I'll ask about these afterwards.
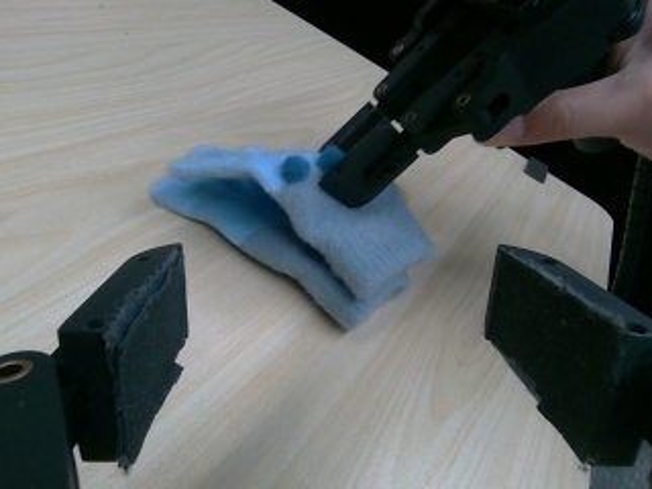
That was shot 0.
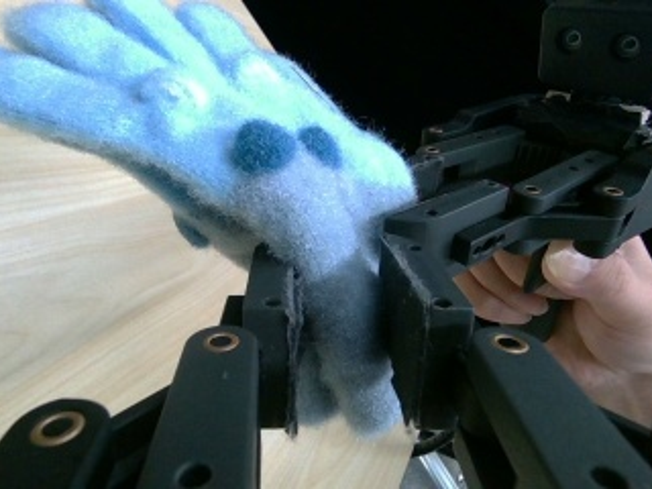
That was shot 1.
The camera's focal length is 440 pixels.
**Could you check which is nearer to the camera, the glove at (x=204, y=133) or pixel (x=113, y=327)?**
The glove at (x=204, y=133)

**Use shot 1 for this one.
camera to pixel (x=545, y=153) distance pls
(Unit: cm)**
Roughly 17.2 cm

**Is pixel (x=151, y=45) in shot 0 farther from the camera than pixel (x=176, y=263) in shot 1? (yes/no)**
Yes

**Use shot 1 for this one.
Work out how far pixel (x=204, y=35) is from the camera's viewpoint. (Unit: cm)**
Roughly 9.8 cm

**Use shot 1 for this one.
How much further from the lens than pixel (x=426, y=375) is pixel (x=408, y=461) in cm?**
Roughly 30.9 cm

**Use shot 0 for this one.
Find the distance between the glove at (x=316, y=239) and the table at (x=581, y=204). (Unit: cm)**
Roughly 34.8 cm

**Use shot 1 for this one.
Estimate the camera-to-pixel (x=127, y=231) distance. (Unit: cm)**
Roughly 26.8 cm

